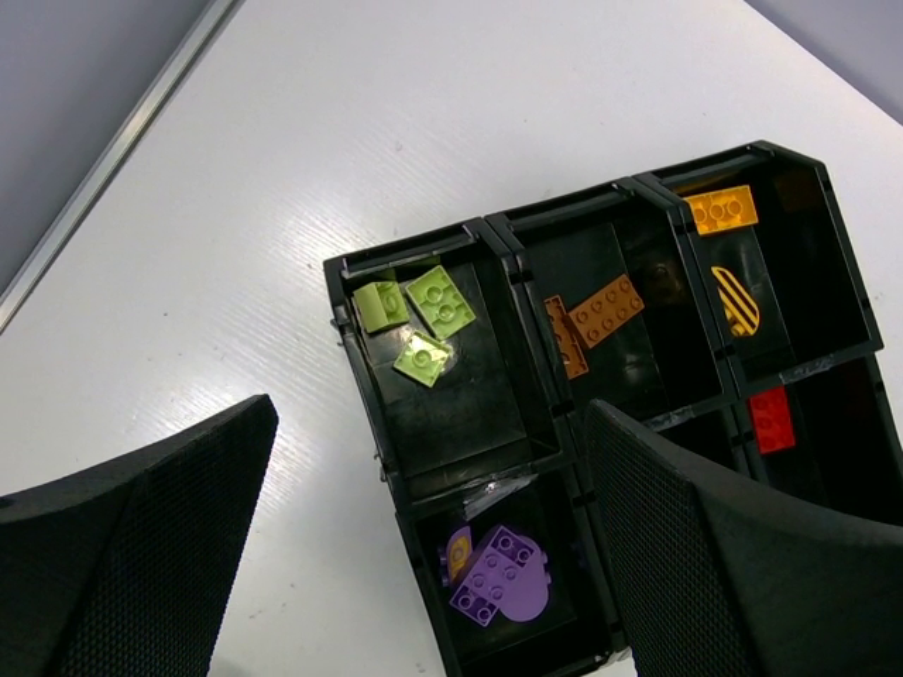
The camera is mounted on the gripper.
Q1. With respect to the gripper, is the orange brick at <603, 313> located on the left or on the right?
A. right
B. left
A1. A

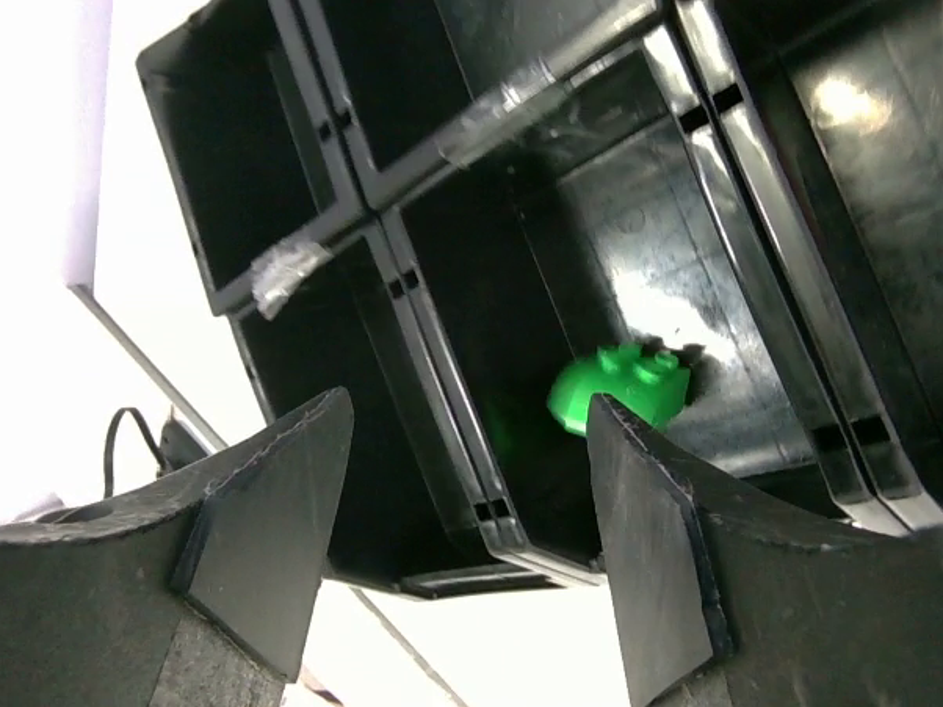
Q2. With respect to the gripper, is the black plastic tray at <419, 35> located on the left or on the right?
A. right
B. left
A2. B

